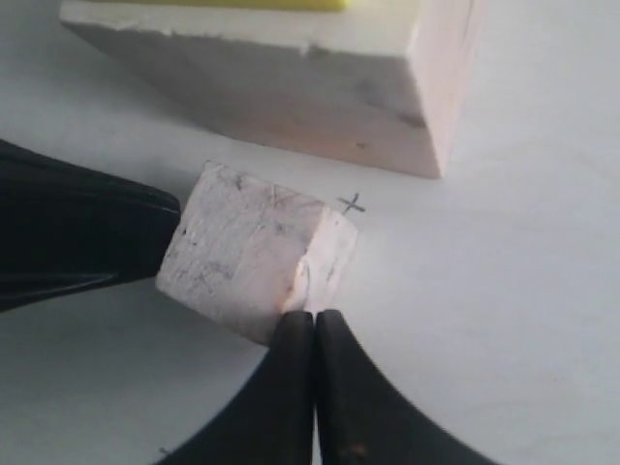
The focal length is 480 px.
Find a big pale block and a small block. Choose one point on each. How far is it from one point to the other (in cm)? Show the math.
Big pale block: at (360, 84), depth ≈ 9.0 cm
Small block: at (259, 251), depth ≈ 12.3 cm
Gap across the image ≈ 4.1 cm
Depth gap = 12.3 - 9.0 = 3.3 cm
Straight-line distance = √(gap across the image² + depth gap²) = √(4.1² + 3.3²) = 5.3 cm
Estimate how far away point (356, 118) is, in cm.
11.0
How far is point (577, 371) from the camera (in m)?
0.13
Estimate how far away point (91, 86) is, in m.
0.21
